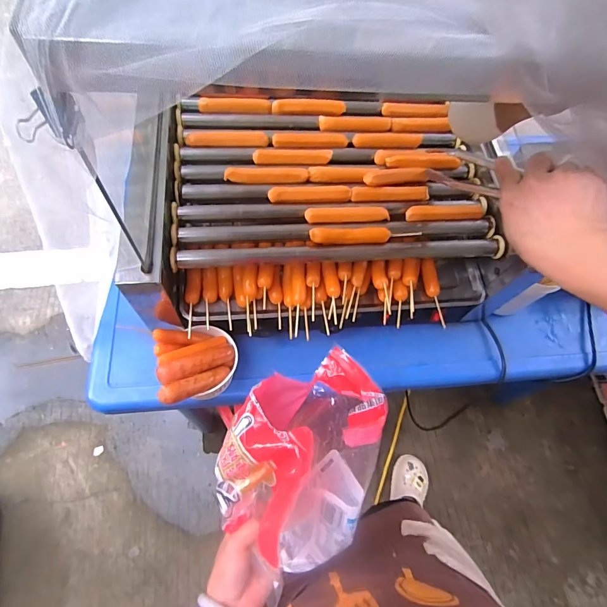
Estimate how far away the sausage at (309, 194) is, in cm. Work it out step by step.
Opposite edges: (267, 195), (351, 194)
True size ≈ 12.2 cm
Size in the image = √((351 − 267)² + (195 − 194)²) = 84 px
Focal length ≈ 370 px
Distance from the camera = focal length × true size ÷ size in the image = 370 × 12.2 ÷ 84 = 53.7 cm
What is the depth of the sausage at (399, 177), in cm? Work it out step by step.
Opposite edges: (363, 179), (427, 175)
True size ≈ 9.5 cm
Size in the image = √((427 − 363)² + (179 − 175)²) = 64 px
Distance from the camera = focal length × true size ÷ size in the image = 370 × 9.5 ÷ 64 = 54.9 cm
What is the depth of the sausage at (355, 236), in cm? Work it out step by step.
Opposite edges: (309, 236), (390, 234)
True size ≈ 11.2 cm
Size in the image = √((390 − 309)² + (236 − 234)²) = 81 px
Distance from the camera = focal length × true size ÷ size in the image = 370 × 11.2 ÷ 81 = 51.2 cm
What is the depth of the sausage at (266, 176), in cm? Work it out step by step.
Opposite edges: (223, 175), (308, 175)
True size ≈ 12.4 cm
Size in the image = 308 − 223 = 85 px
Distance from the camera = focal length × true size ÷ size in the image = 370 × 12.4 ÷ 85 = 54.0 cm
